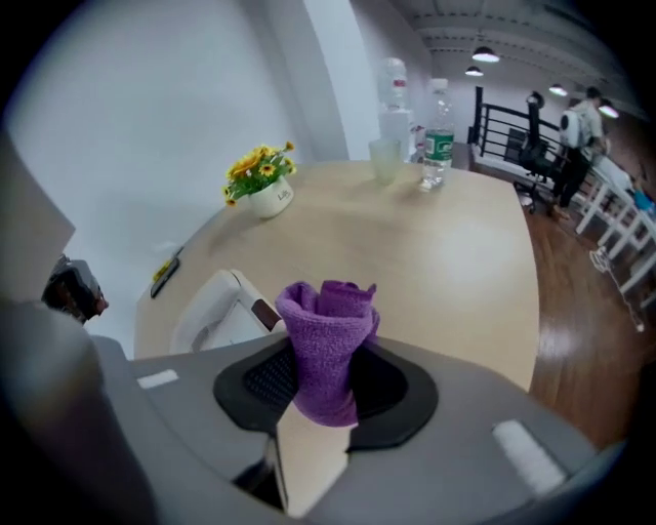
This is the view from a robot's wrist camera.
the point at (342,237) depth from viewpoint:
283 millimeters
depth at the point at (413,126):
1129 millimeters
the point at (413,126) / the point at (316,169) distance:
1425 millimeters
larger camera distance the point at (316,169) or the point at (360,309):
The point at (316,169)
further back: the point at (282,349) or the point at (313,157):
The point at (313,157)
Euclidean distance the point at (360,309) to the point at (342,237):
209 millimeters
